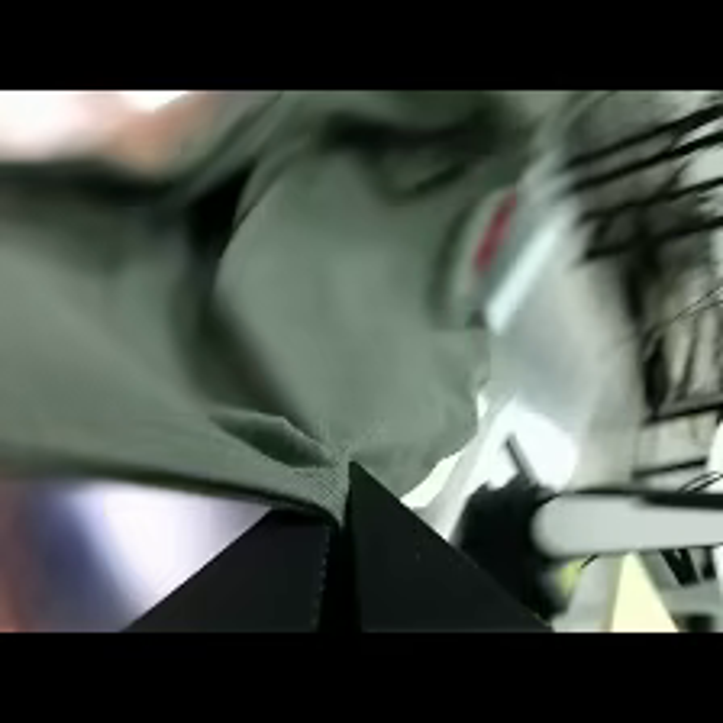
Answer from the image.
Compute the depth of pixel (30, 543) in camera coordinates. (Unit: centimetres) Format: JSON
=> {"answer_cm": 50.4}
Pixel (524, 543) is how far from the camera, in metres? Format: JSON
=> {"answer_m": 0.788}
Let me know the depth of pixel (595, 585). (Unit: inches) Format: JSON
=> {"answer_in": 40.6}
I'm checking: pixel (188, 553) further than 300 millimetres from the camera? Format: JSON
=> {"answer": true}
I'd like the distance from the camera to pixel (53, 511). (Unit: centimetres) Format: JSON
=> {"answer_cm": 52.1}
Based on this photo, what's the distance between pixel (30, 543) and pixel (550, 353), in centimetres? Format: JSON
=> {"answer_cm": 84.0}
